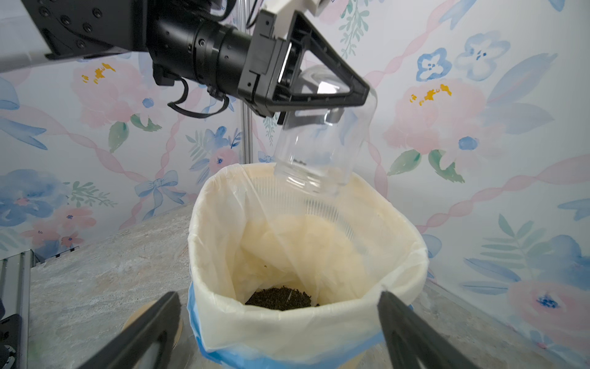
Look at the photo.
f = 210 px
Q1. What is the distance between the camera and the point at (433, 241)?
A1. 530 millimeters

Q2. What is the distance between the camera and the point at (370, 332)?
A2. 179 millimeters

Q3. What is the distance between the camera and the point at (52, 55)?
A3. 169 millimeters

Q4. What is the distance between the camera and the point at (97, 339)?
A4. 394 millimeters

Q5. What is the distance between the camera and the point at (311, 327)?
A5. 156 millimeters

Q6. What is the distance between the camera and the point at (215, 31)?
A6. 190 millimeters

